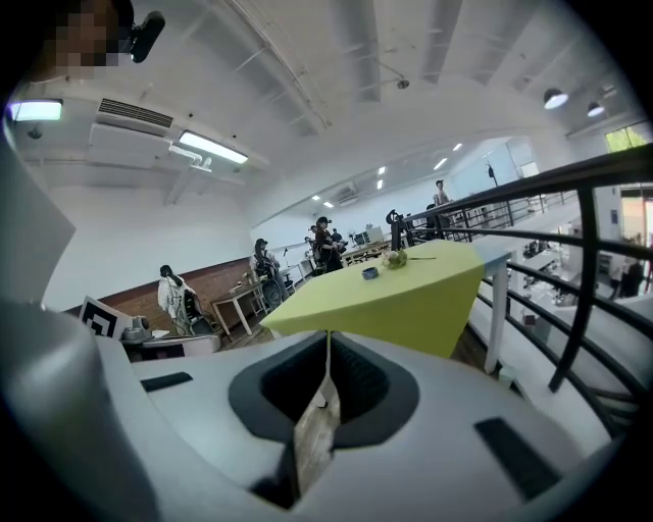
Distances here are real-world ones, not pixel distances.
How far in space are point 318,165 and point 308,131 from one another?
83.2 cm

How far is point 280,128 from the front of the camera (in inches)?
92.65

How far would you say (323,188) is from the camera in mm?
2993

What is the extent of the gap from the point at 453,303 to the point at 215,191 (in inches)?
174.01

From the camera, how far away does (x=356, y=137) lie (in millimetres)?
2566

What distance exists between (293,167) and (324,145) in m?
0.834

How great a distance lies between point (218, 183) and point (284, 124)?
1.913 m

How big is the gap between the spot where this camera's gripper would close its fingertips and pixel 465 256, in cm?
79.0

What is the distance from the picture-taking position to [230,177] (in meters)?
2.986

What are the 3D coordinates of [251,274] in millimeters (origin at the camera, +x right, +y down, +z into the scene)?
(-1898, 412, 3644)

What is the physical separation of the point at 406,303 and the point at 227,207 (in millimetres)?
4258

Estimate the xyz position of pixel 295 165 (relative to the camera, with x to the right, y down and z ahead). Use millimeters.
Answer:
(-693, -2035, 3053)

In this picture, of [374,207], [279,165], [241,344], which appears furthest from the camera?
[374,207]

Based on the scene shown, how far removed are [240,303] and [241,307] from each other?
0.312 feet

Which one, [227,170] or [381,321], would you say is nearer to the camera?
[381,321]

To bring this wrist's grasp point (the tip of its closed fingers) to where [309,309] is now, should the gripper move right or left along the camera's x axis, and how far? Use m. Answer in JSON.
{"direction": "left", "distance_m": 0.073}

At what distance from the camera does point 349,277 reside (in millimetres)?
1006

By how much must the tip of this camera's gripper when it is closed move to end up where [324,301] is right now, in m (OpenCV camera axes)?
(-0.003, 0.156, 0.627)

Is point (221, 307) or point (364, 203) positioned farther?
point (364, 203)

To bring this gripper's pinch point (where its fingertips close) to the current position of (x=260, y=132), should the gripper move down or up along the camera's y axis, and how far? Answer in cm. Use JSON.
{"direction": "up", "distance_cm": 236.4}

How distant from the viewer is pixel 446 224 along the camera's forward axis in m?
2.987

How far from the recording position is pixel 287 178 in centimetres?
317.5

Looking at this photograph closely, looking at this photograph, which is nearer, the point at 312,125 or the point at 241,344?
the point at 241,344

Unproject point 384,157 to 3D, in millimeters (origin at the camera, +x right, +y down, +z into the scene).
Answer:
(1080, -1913, 2525)

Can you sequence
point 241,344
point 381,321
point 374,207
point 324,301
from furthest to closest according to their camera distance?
point 374,207, point 241,344, point 324,301, point 381,321

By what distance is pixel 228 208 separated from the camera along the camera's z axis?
11.201 ft

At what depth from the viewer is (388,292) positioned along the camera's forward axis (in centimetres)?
56.9
